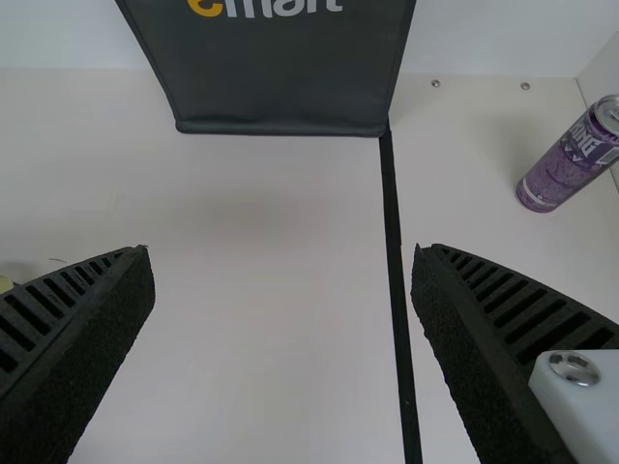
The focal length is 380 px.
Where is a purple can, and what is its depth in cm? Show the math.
Position in the image: (585, 152)
Edge pixels: (560, 139), (597, 176)
Size in pixels = √((597 − 560)² + (176 − 139)²) = 52 px
Physical size ≈ 5.6 cm
Depth = focal length × physical size / size in pixels = 380 × 5.6 / 52 = 40.9 cm
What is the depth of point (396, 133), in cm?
54.5
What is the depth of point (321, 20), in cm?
38.8
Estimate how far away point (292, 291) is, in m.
0.45
